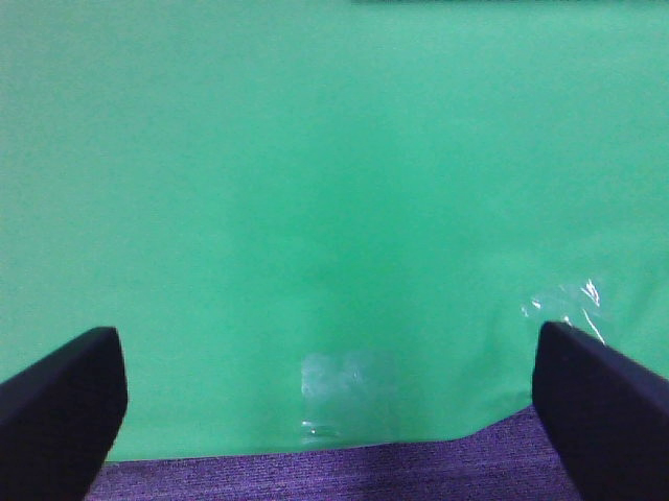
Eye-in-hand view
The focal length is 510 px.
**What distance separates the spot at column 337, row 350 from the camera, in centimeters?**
32.8 cm

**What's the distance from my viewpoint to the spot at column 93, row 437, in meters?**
0.105 m

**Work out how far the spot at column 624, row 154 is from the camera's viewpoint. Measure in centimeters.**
38.5 cm

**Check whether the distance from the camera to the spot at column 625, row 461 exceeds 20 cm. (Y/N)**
N

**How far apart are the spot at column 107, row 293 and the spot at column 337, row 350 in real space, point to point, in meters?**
0.155 m

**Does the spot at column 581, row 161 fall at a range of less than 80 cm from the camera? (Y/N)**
Y

